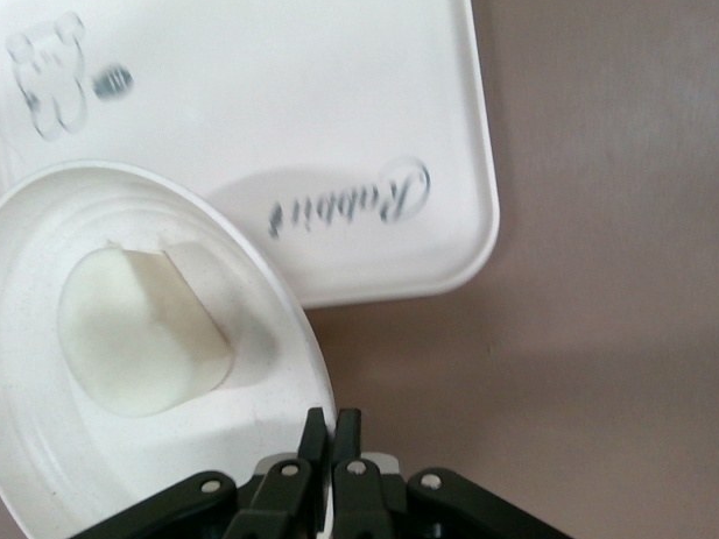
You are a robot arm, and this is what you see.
[request] What depth does the camera see point (541, 43) at?
[reply] 194 millimeters
[request] For this image, determine the depth of the bun near (139, 331).
[reply] 169 millimeters
[request] Is it more than 120 millimeters from the camera to the plate near (60, 453)? True or false?
[reply] true
[request] Estimate how far from the lens point (352, 518) is.
[reply] 91 millimeters
